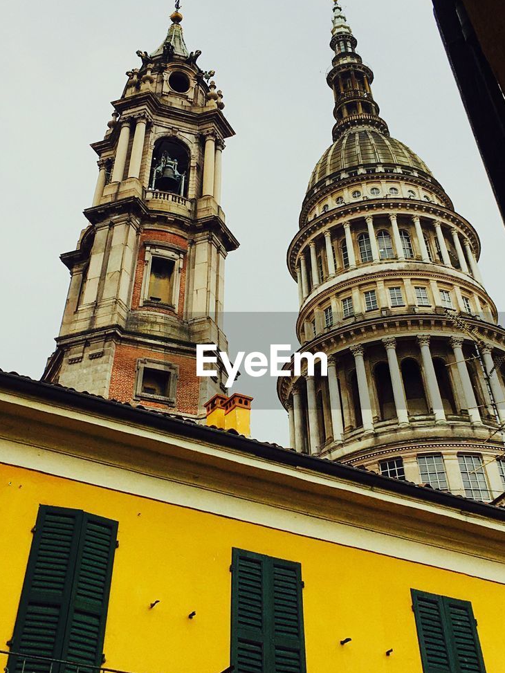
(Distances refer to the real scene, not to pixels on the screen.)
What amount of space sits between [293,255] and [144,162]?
25.8m

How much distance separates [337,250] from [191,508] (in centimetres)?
4711

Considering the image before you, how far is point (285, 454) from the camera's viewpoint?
1165 cm

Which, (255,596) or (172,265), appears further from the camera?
(172,265)

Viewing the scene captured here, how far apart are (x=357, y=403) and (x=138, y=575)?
38271 mm

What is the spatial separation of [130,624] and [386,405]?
38650 millimetres

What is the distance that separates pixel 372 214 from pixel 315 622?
1884 inches

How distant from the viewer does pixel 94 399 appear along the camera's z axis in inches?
423

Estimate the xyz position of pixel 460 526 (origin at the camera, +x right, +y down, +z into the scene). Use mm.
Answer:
(3320, 3038, 12564)

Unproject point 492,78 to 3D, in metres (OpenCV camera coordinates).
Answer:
(1.18, -1.26, 3.92)

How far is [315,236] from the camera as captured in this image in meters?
58.5

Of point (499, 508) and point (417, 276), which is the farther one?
point (417, 276)

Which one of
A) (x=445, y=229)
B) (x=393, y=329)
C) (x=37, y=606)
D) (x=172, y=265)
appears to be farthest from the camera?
(x=445, y=229)

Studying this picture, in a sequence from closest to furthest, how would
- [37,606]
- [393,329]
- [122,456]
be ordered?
[37,606] → [122,456] → [393,329]

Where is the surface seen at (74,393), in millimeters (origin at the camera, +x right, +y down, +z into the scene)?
(-2401, 766, 10735)

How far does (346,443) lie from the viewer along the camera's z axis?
44644 mm

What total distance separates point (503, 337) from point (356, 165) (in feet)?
63.0

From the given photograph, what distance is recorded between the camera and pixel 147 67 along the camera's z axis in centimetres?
4398

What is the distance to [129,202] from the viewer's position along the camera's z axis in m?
33.4

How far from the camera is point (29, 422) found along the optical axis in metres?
10.7

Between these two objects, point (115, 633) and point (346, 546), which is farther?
point (346, 546)

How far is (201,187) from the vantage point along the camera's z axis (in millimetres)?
36916

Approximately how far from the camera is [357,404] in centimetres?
4759
